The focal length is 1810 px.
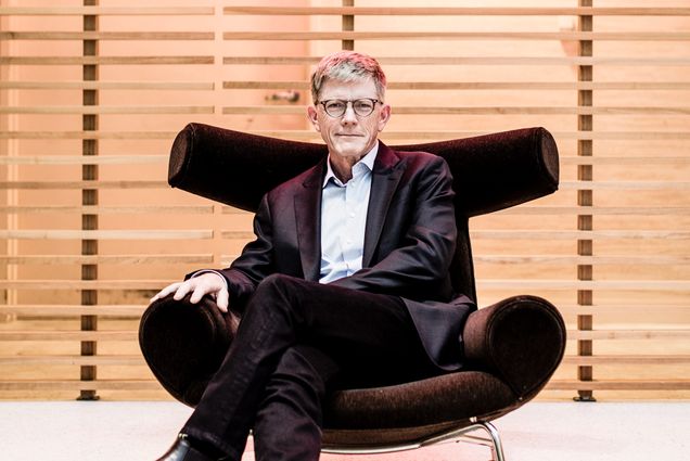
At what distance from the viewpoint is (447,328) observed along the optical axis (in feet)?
16.6

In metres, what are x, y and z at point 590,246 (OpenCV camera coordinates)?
(1.22, 0.08, 9.00)

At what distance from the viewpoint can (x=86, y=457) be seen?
660 cm

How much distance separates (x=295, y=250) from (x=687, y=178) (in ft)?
24.5

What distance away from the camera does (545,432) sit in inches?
295

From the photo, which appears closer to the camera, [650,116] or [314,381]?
[314,381]

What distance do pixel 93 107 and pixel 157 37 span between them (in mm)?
471

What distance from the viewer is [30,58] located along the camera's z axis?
9016 millimetres

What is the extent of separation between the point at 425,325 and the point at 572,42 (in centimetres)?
794

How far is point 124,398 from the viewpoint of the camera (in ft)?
29.4

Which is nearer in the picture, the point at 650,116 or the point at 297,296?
the point at 297,296

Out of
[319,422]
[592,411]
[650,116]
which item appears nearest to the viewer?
[319,422]

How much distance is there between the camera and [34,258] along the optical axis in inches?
360

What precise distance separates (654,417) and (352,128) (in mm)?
2874

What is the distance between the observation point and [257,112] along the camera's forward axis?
9.02 m

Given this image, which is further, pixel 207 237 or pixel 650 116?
pixel 650 116

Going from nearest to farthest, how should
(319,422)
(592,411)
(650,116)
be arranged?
(319,422)
(592,411)
(650,116)

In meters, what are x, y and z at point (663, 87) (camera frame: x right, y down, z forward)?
(1.56, -0.70, 8.87)

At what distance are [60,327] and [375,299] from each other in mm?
9284

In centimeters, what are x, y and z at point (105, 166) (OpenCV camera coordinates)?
(-196, -53, 1487)

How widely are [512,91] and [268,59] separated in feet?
12.9

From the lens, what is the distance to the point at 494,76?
42.6ft

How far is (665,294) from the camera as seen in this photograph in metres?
14.0
